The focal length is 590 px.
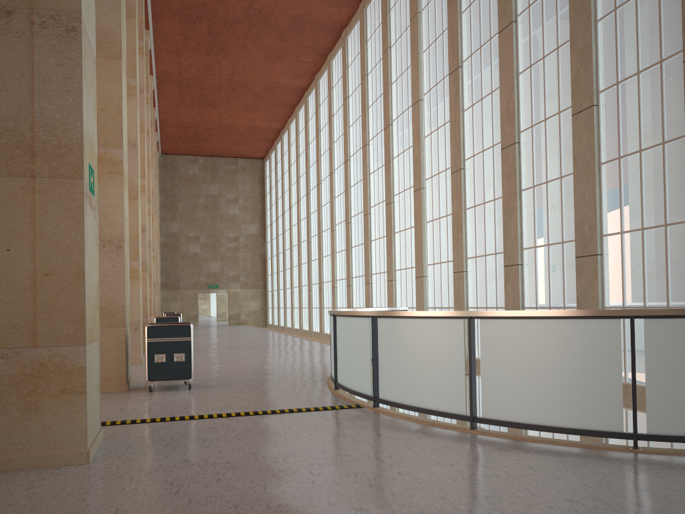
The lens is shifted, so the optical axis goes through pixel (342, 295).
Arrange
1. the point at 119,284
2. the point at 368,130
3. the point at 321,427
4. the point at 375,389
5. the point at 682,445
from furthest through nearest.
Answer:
the point at 368,130 > the point at 119,284 > the point at 682,445 > the point at 375,389 > the point at 321,427

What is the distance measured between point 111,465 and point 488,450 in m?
4.69

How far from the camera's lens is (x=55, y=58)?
7.29 metres

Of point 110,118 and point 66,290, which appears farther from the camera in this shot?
point 110,118

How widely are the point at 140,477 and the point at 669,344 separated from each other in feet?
21.3

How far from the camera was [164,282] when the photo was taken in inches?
2334

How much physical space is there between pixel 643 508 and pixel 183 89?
139 ft

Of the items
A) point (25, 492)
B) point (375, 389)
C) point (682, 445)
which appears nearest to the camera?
point (25, 492)

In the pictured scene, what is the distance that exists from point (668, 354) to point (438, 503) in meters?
3.76

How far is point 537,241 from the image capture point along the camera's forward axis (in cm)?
1631

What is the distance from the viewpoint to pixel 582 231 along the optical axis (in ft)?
46.8

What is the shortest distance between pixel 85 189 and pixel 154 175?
132 ft

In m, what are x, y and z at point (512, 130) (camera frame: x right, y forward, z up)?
(4.93, 17.13, 4.77)

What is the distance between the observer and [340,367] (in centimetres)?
1260

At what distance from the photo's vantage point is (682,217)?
11.7 metres

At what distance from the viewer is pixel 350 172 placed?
32944 millimetres

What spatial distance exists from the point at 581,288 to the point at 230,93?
34846 millimetres

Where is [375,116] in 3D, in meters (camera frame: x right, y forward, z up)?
(1.62, 28.91, 8.77)

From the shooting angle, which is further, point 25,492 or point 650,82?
point 650,82

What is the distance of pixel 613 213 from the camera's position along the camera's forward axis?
13480 millimetres

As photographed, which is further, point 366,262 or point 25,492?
point 366,262

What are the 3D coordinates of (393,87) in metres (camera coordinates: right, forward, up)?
(2.29, 26.53, 9.34)

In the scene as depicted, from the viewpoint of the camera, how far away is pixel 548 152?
15.8 meters
